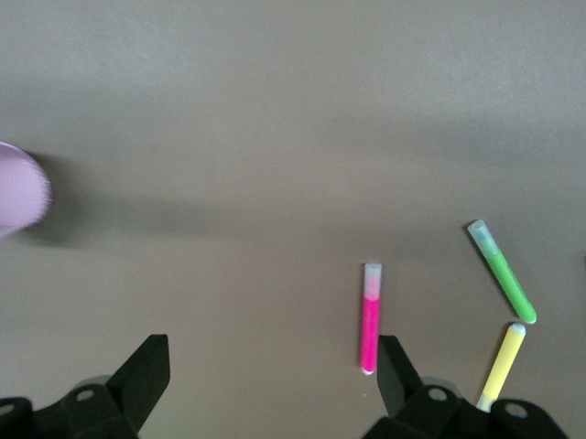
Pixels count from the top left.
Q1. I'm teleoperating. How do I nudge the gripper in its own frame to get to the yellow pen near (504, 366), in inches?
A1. right 9.4in / down 4.4in / forward 8.3in

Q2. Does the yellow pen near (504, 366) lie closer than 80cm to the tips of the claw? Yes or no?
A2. yes

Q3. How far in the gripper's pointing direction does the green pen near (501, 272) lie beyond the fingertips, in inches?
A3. 7.1in

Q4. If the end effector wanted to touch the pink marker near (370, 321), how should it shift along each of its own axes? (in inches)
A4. right 3.4in / down 2.2in / forward 7.8in

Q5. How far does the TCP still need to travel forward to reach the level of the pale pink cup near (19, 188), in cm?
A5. 14.0cm

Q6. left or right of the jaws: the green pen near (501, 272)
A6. right

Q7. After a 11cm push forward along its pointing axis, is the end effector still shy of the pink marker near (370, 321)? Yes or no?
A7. yes

